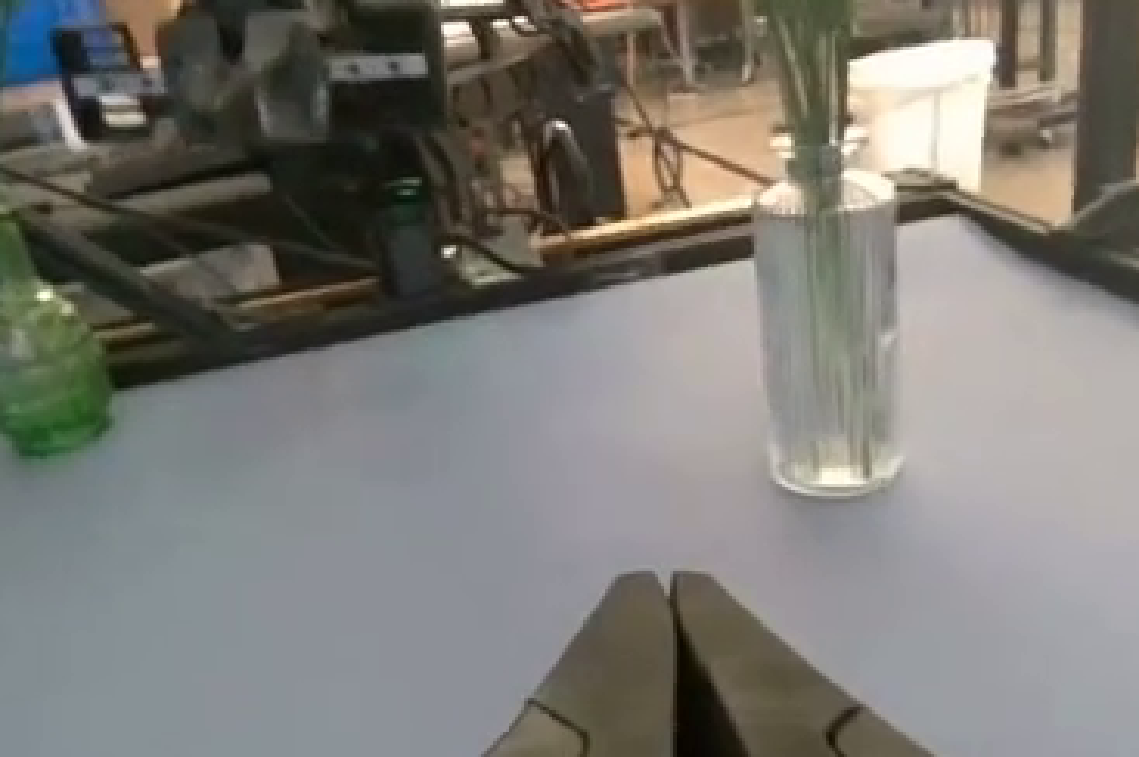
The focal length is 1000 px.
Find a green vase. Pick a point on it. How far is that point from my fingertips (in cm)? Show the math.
Where the fingertips would meet: at (669, 622), depth ~ 10.9 cm
Green vase: at (32, 352), depth ~ 54.2 cm
Ahead = object depth - fingertip depth = 54.2 - 10.9 = 43.3 cm
Right of the fingertips ~ -30.4 cm
Down from the fingertips ~ -7.3 cm
Distance = sqrt(ahead**2 + right**2 + down**2) = sqrt(43.3**2 + (-30.4)**2 + (-7.3)**2) = 53.4 cm
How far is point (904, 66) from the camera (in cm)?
310.6
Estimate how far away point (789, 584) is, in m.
0.346
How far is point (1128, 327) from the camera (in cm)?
48.7
